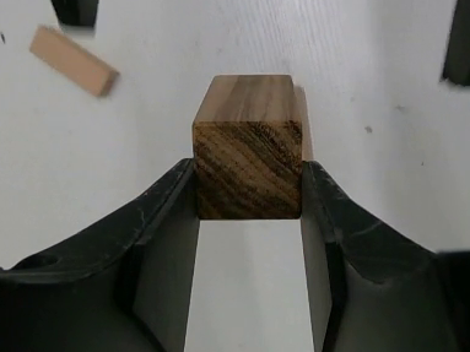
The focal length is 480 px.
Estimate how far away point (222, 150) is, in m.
0.133
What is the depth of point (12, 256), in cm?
44.1
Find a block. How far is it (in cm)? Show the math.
Position in the image: (248, 123)
Opposite edges: (193, 147), (301, 147)
Span in pixels = 301 - 193 = 108 px
Real span ≈ 3.0 cm
Depth = focal length · real span / span in pixels = 480 · 3.0 / 108 = 13.3 cm
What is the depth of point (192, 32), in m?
0.373
